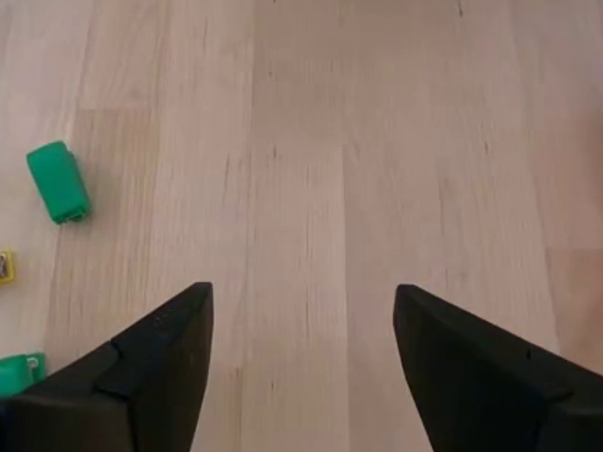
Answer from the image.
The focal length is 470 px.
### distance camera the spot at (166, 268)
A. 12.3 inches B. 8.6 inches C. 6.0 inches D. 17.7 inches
B. 8.6 inches

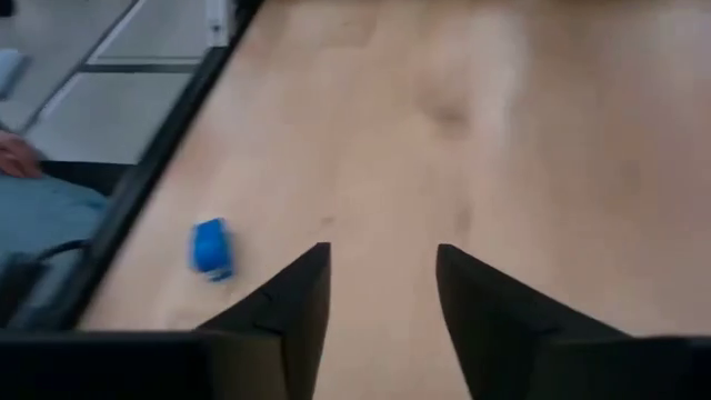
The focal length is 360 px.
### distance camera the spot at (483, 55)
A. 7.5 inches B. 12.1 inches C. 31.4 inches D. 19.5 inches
B. 12.1 inches

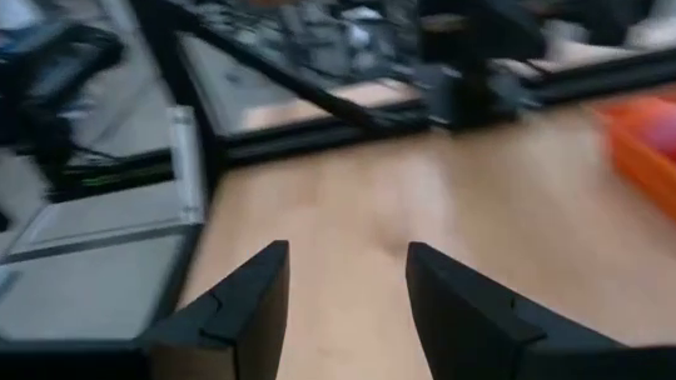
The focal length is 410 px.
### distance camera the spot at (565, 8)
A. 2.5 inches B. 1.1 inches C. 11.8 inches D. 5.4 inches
C. 11.8 inches

